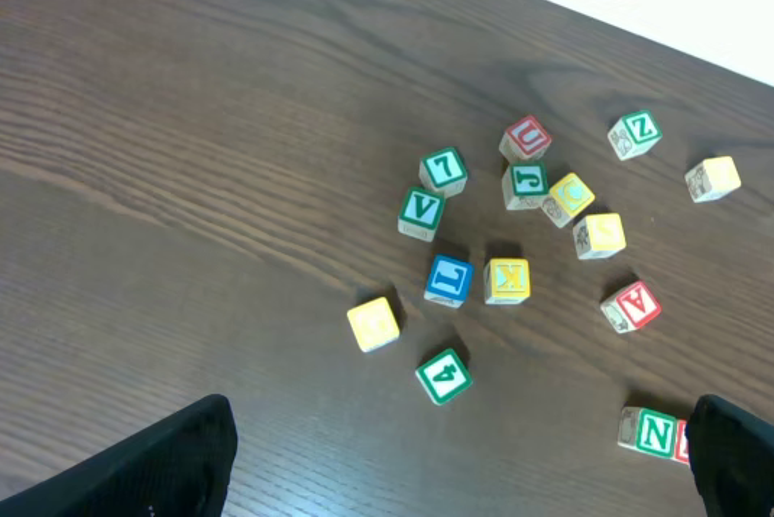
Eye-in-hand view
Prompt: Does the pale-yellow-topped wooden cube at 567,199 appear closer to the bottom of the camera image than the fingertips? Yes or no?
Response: No.

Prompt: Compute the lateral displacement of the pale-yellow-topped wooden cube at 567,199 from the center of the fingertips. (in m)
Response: For the pale-yellow-topped wooden cube at 567,199: 0.091 meters to the right.

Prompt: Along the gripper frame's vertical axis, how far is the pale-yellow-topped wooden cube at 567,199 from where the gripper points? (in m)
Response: In the gripper's own frame, the vertical correction needed to align with the pale-yellow-topped wooden cube at 567,199 is 0.056 meters down.

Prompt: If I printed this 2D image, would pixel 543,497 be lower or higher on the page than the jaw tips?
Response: In the 2D image, pixel 543,497 appears lower than the jaw tips.

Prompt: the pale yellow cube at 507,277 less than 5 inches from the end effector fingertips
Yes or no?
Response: no

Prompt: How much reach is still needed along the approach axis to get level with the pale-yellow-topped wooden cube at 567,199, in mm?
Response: 299 millimeters in the pointing direction.

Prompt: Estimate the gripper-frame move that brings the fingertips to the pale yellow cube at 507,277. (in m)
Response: In the end effector's own frame, reaching the pale yellow cube at 507,277 takes a move of 0.038 meters to the right, 0.102 meters down and 0.248 meters forward.

